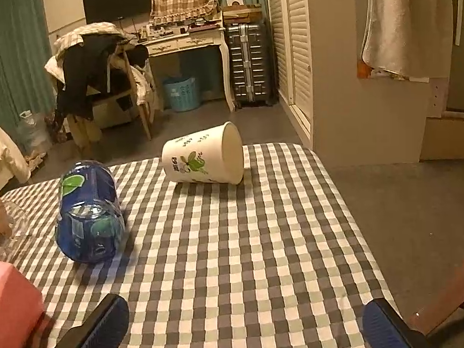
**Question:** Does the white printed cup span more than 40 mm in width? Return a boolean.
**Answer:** true

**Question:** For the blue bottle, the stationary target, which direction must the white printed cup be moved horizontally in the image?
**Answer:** left

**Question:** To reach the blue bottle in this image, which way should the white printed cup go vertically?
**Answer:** down

